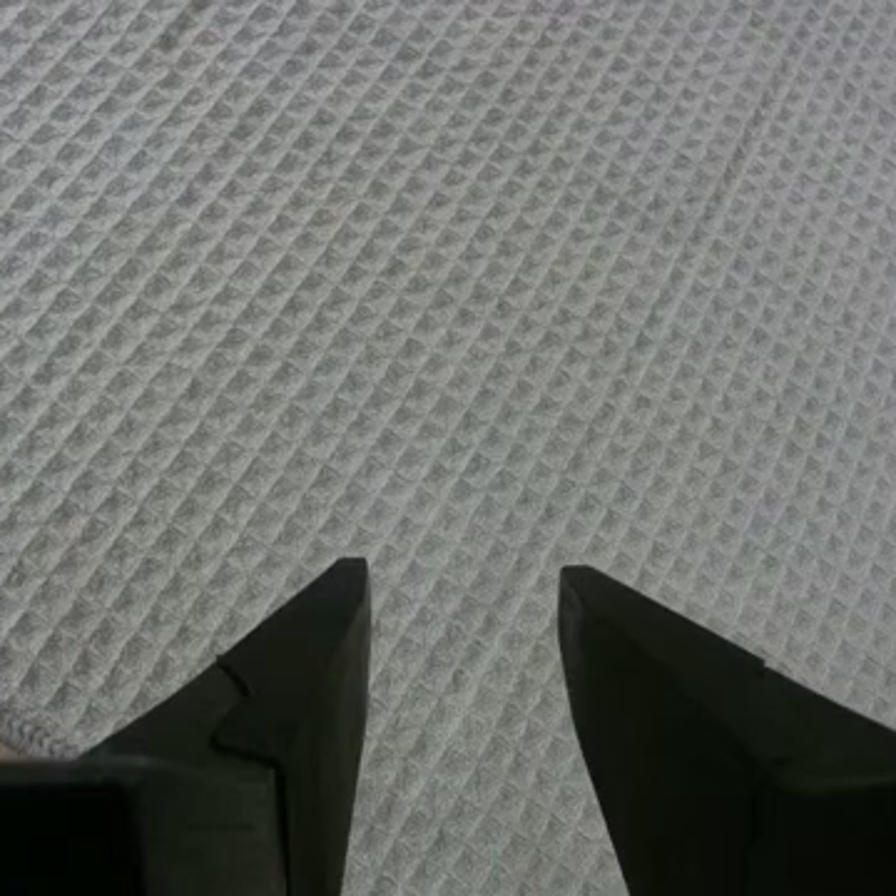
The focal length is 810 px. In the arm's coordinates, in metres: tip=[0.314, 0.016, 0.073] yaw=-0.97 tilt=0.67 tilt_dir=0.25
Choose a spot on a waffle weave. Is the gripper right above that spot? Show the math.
Waffle weave: at (411, 275)
Going straight down, the gripper lands at: (364, 629)
Offset right in the picture ≈ 0.010 m
Offset up in the picture ≈ 0.080 m
Picture right, in the arm's axes = (cos(yaw), sin(yaw)) = (cos(-0.97), sin(-0.97)) = (0.565, -0.825)
Picture up, in the arm's axes = (-sin(yaw), cos(yaw)) = (0.825, 0.565)
Move = offset right · picture right + offset up · picture up = 0.010 · (0.565, -0.825) + 0.080 · (0.825, 0.565) = (0.072, 0.037) m
Goal = tip + move = (0.314, 0.016) + (0.072, 0.037) = (0.386, 0.053) m
Length of the move = √(0.072² + 0.037²) = 0.081 m
Lined up (within 0.02 m)? 0.081 ≥ 0.02, so no
